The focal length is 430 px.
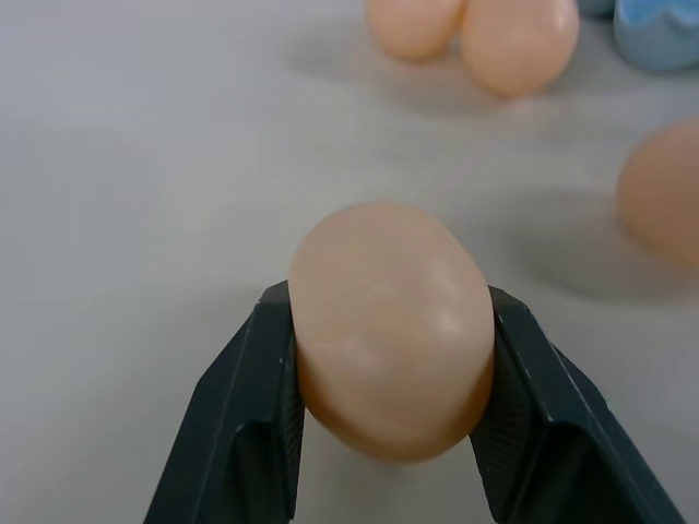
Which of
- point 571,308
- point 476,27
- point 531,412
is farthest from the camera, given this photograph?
point 476,27

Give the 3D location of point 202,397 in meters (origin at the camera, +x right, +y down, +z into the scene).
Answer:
(-0.021, 0.020, 0.063)

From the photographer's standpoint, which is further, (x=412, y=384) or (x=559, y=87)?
(x=559, y=87)

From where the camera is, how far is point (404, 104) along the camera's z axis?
158 millimetres

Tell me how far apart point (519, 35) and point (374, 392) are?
134 millimetres

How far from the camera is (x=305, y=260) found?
78 millimetres

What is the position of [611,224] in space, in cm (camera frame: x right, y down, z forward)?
(7.6, -1.1, 12.4)

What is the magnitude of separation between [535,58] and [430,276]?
0.369 feet

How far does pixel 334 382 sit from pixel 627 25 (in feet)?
0.63

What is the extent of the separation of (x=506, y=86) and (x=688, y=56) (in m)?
0.07

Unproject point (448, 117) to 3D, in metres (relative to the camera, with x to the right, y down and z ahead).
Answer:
(0.036, -0.053, 0.154)

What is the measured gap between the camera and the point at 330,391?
0.225 ft

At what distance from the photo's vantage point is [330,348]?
6.9 cm

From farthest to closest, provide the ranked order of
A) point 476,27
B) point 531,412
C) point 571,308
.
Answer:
point 476,27 → point 571,308 → point 531,412

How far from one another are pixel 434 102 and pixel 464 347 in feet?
0.39

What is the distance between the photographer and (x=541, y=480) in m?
0.06

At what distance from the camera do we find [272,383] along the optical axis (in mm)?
62

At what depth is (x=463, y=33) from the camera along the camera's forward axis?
0.509 ft

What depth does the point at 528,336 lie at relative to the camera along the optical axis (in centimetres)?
7.0

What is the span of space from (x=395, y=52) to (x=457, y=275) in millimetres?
128

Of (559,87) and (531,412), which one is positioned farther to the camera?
(559,87)

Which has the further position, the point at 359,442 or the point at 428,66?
the point at 428,66

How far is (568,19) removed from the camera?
0.460ft
